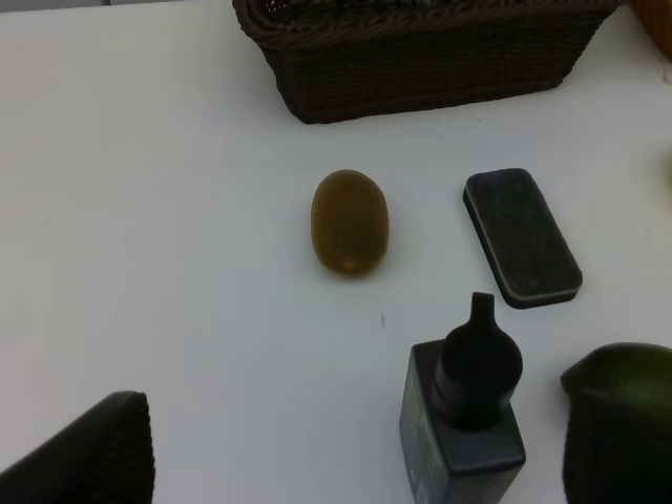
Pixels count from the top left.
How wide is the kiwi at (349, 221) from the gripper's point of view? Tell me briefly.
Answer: Somewhere near 53 mm.
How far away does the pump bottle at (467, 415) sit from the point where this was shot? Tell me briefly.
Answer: Depth: 267 mm.
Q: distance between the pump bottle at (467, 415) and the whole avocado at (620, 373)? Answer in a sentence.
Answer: It's about 131 mm.
